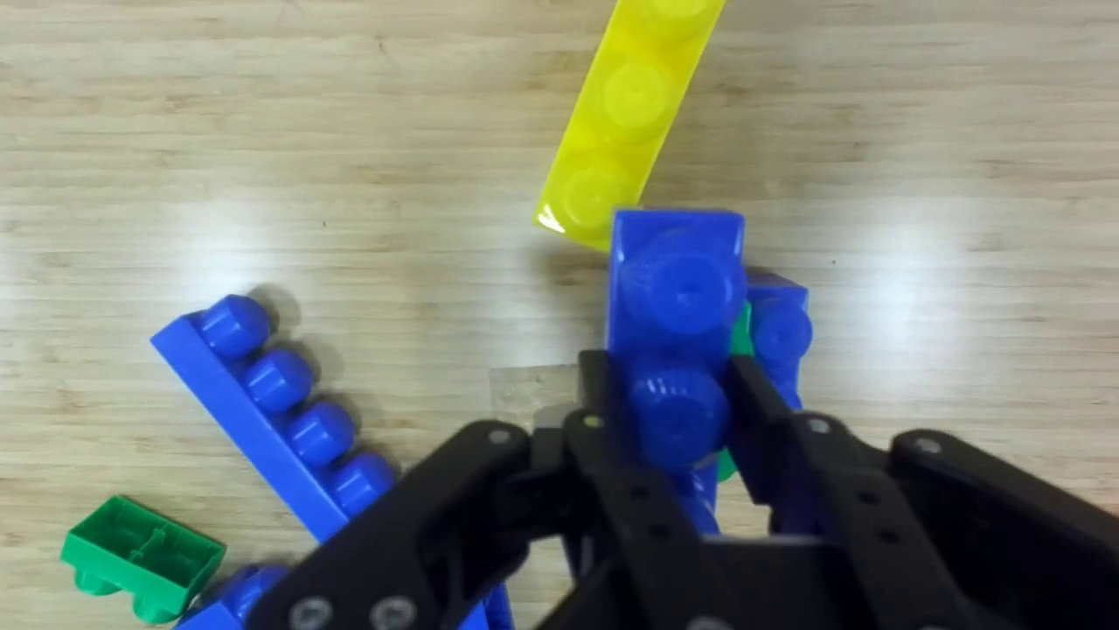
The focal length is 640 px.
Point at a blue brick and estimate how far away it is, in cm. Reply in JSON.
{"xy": [677, 276], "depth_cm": 14.2}
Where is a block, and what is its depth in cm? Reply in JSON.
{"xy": [658, 29], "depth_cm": 18.8}
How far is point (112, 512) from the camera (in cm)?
32.7
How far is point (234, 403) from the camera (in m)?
0.287
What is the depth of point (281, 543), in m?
0.338
